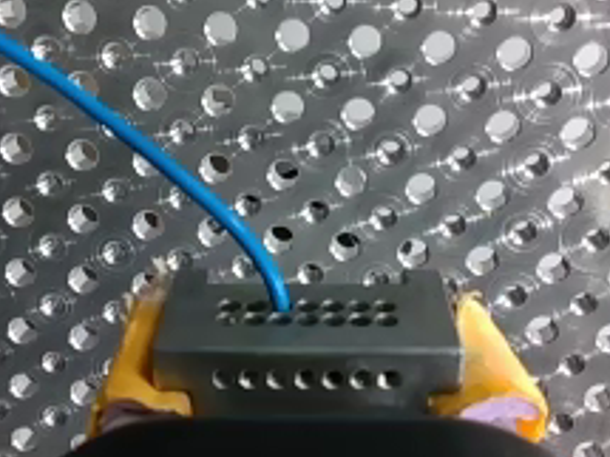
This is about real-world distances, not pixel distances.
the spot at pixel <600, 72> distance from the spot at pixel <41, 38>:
154 mm
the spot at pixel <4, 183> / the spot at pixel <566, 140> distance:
164 mm
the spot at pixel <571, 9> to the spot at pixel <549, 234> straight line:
63 mm
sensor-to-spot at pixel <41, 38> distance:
240 mm
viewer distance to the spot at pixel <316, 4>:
230 mm
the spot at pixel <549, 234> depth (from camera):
246 mm
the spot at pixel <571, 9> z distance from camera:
225 mm
